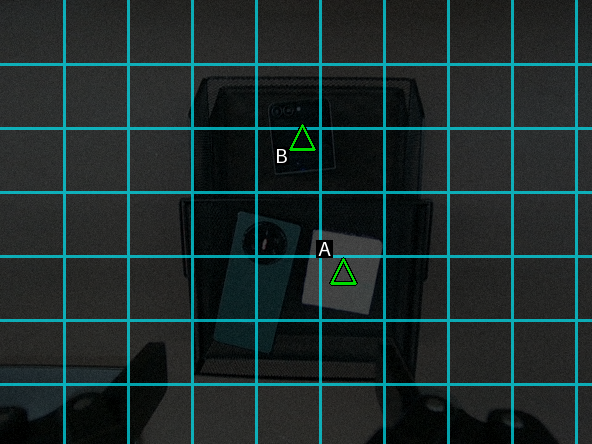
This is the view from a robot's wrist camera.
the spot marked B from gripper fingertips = 30.2 cm
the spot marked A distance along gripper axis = 21.5 cm
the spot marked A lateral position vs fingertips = right: 6.1 cm
